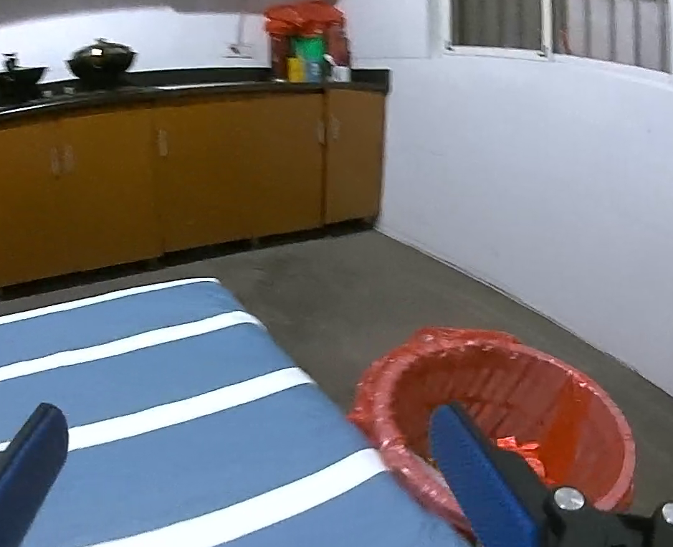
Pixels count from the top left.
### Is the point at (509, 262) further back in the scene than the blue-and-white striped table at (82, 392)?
yes

